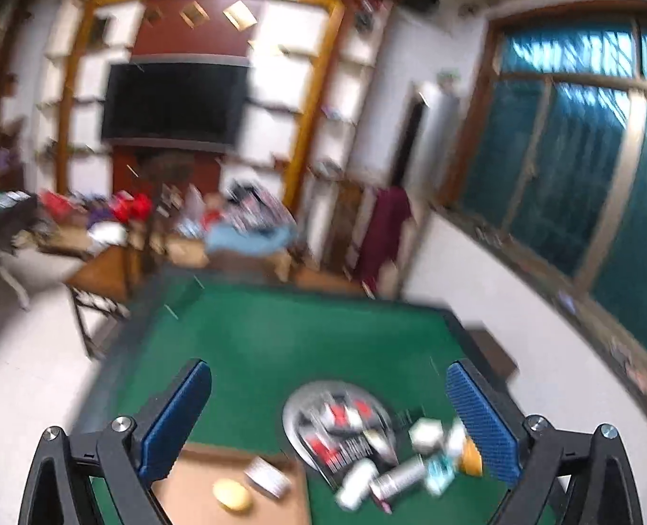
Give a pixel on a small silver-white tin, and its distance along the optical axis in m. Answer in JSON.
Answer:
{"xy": [268, 477], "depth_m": 0.297}

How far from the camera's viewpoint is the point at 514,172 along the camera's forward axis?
1505mm

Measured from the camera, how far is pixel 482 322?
1512 millimetres

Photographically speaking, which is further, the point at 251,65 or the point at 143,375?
the point at 251,65

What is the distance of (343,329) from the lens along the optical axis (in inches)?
27.01

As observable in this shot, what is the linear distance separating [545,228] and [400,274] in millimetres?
1312

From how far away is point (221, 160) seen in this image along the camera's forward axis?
2.07 metres

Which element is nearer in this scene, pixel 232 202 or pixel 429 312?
pixel 429 312

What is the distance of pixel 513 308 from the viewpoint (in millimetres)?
1299

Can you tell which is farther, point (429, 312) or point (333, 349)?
point (429, 312)

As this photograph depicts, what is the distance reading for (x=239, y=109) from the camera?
1.81 meters

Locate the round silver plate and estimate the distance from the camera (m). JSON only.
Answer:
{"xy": [294, 416], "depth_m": 0.436}

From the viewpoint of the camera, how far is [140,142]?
176.0cm

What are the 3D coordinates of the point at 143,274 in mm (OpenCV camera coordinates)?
(-743, 42, 1039)

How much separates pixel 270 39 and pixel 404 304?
2.09 metres

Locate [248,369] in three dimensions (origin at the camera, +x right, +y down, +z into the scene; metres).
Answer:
(-0.141, 0.199, 0.507)

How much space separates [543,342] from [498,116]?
61.52 inches

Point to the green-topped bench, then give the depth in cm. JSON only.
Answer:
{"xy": [255, 338], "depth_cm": 58.8}

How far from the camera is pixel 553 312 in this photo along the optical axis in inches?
40.57

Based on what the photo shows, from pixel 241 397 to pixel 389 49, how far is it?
2.35 m
